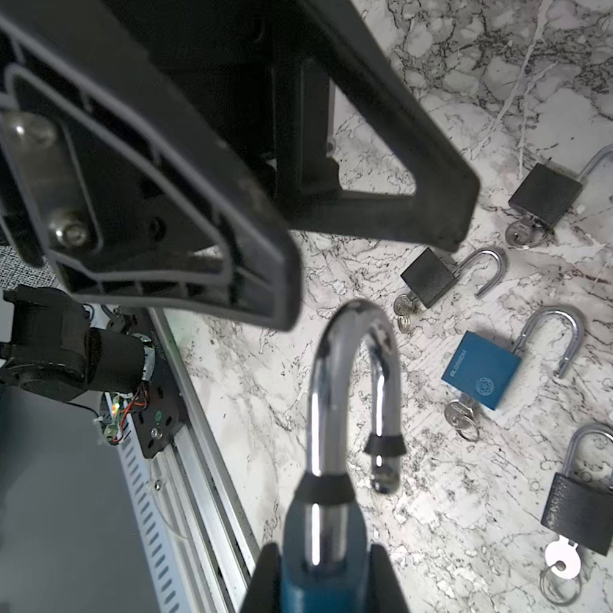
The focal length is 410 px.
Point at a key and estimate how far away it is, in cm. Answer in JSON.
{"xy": [564, 560], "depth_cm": 21.9}
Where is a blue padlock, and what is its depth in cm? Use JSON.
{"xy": [482, 367], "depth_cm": 25.4}
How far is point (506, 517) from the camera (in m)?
0.24
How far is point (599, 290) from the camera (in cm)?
23.8
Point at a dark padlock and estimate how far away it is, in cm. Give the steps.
Location: (580, 514)
Opposite edges: (572, 541), (610, 427)
Span in pixels = √((610 - 572)² + (541 - 427)²) = 120 px
Actual span ≈ 6.0 cm
Distance = focal length · actual span / span in pixels = 410 · 6.0 / 120 = 20.5 cm
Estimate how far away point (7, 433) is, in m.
0.67
